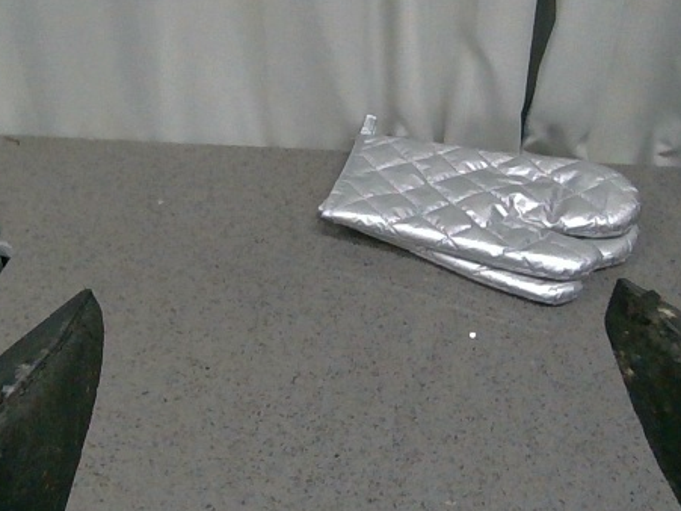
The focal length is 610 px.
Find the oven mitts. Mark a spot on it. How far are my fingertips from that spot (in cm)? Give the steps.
Where the fingertips would meet: pixel (352, 304), depth ≈ 10.2 cm
Oven mitts: pixel (489, 221), depth ≈ 49.4 cm
Ahead = object depth - fingertip depth = 49.4 - 10.2 = 39.2 cm
Right of the fingertips ≈ 15.3 cm
Down from the fingertips ≈ 0.3 cm
Straight-line distance = √(ahead² + right² + down²) = √(39.2² + 15.3² + 0.3²) = 42.1 cm
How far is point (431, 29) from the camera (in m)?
0.58
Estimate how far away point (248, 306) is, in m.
0.46
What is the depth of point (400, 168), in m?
0.55
